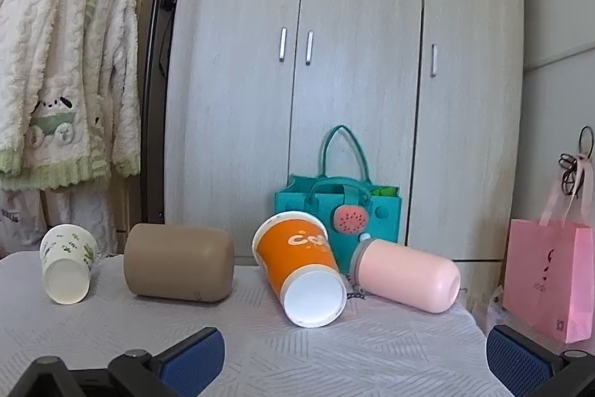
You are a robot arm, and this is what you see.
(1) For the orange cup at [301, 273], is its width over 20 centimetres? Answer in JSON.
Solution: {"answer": false}
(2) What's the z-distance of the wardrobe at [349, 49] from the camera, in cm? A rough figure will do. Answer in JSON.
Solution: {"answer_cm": 104}
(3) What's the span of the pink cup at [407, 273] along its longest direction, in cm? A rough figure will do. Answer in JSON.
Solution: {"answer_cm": 12}
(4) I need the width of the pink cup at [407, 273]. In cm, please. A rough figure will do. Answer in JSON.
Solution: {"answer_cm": 6}
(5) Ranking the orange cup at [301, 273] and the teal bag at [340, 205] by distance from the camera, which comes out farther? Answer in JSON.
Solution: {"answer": "teal bag"}
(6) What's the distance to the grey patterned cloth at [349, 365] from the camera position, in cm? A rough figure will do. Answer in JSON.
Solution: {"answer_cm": 31}
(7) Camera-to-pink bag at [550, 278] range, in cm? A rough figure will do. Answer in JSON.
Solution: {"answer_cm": 88}
